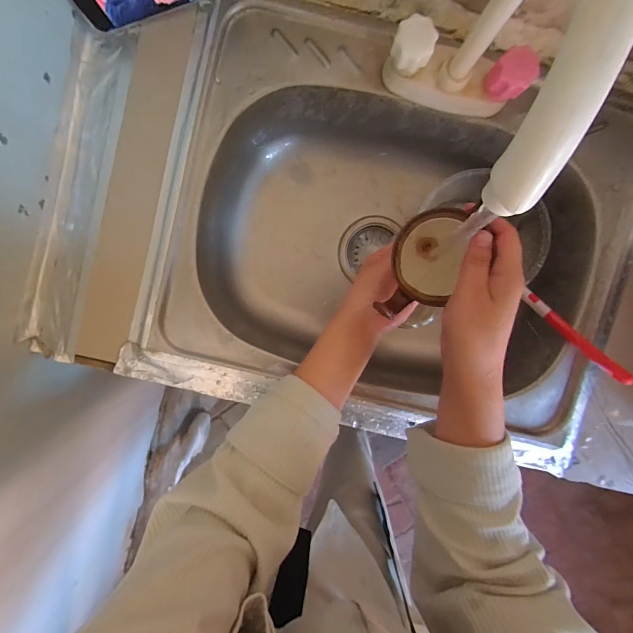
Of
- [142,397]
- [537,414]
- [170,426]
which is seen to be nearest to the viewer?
[537,414]

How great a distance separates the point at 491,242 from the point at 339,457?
524mm

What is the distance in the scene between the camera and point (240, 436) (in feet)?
0.954

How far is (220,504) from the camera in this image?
0.247m

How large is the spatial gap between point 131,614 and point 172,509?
89 millimetres

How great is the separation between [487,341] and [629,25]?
0.564 feet

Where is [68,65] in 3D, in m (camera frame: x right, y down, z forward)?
(-0.258, -0.260, 0.334)

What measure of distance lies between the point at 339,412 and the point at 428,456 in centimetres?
8.5

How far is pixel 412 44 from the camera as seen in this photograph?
0.957ft

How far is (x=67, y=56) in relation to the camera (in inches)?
12.99

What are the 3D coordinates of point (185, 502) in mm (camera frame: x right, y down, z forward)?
(-103, 146, 260)

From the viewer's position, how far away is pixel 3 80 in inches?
11.07

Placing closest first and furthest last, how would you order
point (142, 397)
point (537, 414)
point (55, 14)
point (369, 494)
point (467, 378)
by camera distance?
point (467, 378) → point (55, 14) → point (537, 414) → point (369, 494) → point (142, 397)

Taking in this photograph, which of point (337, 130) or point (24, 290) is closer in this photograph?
point (24, 290)

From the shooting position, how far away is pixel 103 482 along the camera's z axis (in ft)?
2.092

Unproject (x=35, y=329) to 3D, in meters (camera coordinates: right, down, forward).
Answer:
(-0.323, 0.014, 0.378)

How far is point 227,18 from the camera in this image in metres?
0.340

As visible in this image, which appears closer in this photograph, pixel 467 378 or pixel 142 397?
pixel 467 378

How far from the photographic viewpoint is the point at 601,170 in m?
0.368

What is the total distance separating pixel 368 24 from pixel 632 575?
1.770 m

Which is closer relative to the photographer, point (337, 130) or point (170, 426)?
point (337, 130)

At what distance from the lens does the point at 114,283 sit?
0.397 m

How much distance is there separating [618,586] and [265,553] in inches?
63.86
